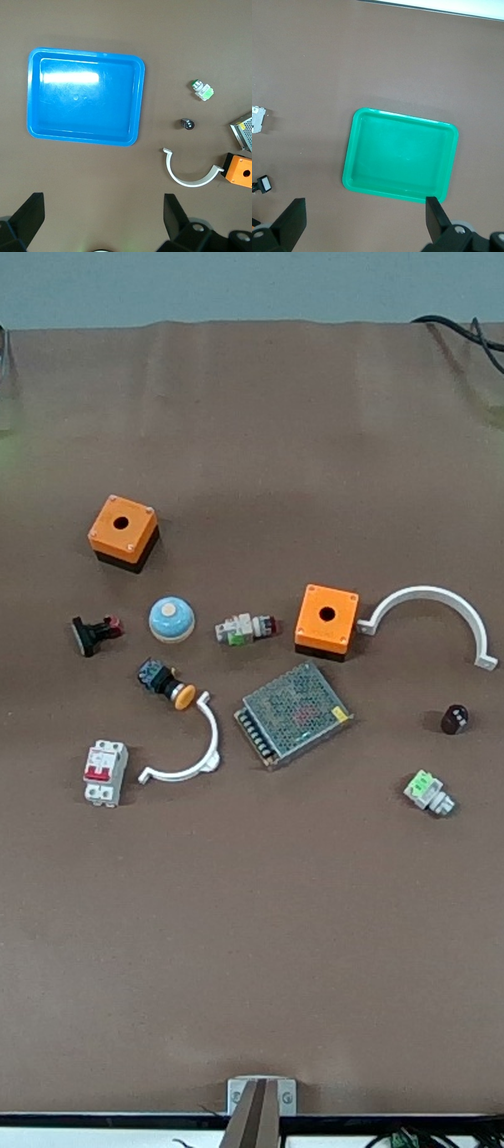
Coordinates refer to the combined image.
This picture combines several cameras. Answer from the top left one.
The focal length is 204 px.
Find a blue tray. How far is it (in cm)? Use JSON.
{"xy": [86, 97], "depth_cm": 61.8}
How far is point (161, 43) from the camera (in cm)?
58.7
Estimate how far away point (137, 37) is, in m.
0.585
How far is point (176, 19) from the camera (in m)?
0.574
